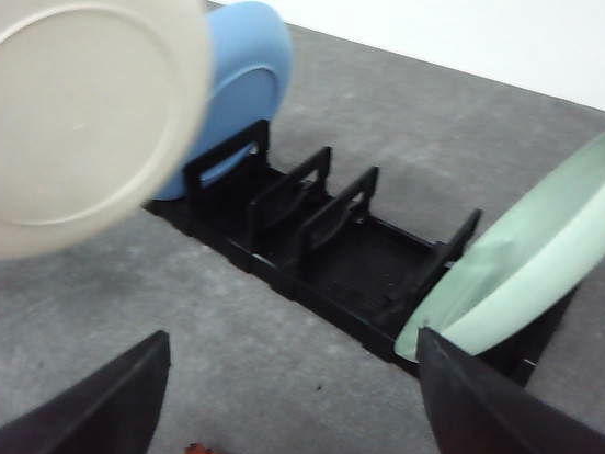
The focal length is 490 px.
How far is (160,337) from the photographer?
0.393 feet

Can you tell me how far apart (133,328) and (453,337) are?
25.2 cm

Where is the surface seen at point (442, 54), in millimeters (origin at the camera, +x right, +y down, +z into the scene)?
(205, -254, 736)

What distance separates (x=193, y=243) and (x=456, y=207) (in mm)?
261

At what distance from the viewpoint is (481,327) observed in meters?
0.241

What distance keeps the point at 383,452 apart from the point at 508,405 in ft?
0.843

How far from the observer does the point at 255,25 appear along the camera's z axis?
375 millimetres

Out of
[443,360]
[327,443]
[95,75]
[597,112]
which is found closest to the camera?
[443,360]

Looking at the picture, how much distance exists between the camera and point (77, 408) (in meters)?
0.085

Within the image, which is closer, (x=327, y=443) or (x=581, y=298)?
(x=327, y=443)

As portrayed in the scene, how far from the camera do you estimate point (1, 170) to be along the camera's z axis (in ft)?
0.792

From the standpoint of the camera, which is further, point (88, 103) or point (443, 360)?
point (88, 103)

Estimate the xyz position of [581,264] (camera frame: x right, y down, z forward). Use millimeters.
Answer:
(124, 17, 224)

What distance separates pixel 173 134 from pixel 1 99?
98 millimetres

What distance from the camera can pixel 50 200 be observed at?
0.267m

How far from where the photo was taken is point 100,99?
10.15 inches

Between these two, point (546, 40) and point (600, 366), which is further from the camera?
point (546, 40)

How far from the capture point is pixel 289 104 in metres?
0.659

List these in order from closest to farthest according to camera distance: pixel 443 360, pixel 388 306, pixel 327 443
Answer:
pixel 443 360 < pixel 327 443 < pixel 388 306

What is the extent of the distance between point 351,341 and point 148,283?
17.9 cm

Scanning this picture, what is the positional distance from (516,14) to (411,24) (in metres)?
0.152

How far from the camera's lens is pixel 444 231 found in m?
0.472

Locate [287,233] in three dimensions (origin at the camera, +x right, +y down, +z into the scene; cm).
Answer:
(-1.3, 0.5, 44.8)
